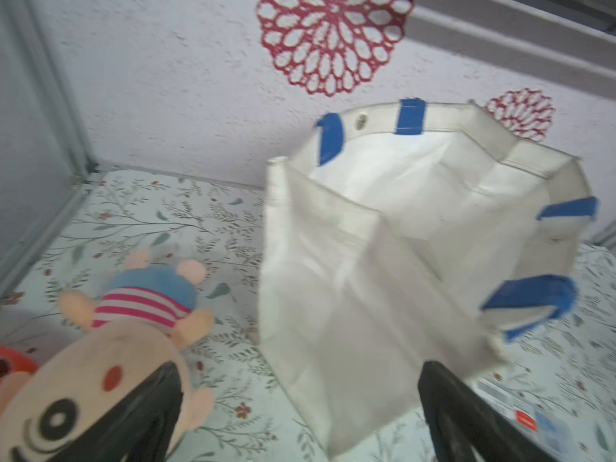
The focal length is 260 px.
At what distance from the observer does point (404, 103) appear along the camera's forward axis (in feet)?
0.888

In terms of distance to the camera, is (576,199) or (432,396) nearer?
(432,396)

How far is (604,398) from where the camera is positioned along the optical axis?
0.353m

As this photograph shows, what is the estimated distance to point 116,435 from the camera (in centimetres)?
6.3

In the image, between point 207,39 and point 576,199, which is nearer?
point 576,199

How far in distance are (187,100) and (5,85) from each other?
208mm

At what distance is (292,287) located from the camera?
22.2 centimetres

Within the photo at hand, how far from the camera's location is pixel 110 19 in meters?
0.334

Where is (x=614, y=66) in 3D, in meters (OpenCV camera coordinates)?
(0.474, -0.237, 0.398)

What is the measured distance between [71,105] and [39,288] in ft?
0.893

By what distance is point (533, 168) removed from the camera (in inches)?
11.02

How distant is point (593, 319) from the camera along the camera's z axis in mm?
443

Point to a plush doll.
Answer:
(88, 380)

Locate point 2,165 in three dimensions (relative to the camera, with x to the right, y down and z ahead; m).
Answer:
(-0.388, -0.078, 0.324)

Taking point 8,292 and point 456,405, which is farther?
point 8,292

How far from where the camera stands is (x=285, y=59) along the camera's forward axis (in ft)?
1.240

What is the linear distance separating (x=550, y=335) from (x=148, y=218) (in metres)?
0.641

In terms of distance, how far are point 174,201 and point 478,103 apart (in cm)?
52.3
